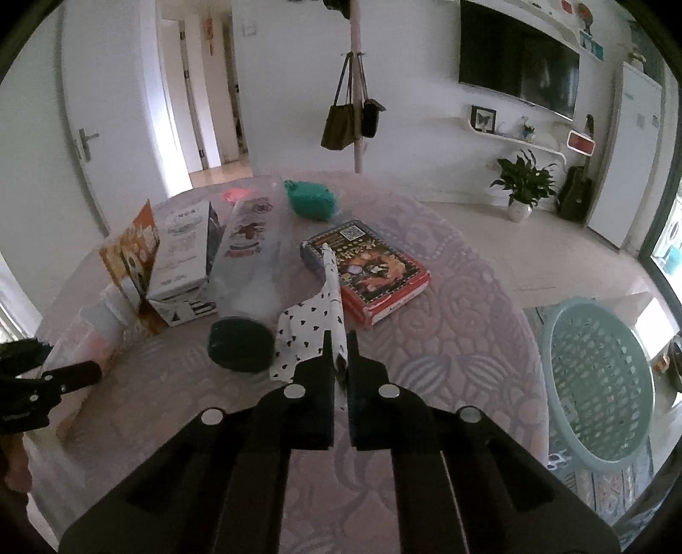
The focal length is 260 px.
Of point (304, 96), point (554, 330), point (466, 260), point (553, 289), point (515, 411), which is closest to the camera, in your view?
point (515, 411)

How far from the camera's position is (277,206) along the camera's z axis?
20.0 centimetres

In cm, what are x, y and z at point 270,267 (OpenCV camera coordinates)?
(-4.6, -0.6, 16.6)

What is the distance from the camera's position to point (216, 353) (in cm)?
12.9

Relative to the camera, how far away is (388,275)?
0.578 feet

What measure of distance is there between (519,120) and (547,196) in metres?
0.564

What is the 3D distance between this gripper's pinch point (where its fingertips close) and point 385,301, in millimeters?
49

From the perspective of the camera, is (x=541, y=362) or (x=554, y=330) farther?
(x=554, y=330)

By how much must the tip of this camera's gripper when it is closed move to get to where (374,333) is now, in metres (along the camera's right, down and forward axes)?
(0.020, -0.001, 0.035)

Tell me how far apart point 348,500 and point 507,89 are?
1.951 metres

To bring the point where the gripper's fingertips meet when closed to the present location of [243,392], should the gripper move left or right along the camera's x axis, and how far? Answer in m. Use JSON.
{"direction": "left", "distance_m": 0.059}

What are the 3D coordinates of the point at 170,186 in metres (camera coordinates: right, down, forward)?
(-1.355, -0.725, 1.679)

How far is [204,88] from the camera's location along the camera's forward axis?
6.694 feet

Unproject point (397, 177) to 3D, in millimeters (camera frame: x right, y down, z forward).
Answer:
(370, -666, 1627)

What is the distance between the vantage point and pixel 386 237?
9.20 inches

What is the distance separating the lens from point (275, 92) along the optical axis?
48.98 inches

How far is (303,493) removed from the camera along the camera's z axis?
0.096m

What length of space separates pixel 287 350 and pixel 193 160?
3319 millimetres

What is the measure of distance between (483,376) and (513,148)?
196.6cm

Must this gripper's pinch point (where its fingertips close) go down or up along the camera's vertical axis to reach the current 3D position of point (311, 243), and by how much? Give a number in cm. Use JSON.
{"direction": "up", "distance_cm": 6.3}

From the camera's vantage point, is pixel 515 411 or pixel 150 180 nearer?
pixel 515 411

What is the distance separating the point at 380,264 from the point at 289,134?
1568 millimetres

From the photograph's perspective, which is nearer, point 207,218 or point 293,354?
point 293,354

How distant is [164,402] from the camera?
0.130 metres

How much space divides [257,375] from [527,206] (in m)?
1.967

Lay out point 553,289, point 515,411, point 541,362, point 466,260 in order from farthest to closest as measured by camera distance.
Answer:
point 553,289, point 466,260, point 541,362, point 515,411

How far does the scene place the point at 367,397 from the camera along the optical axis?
0.076 metres
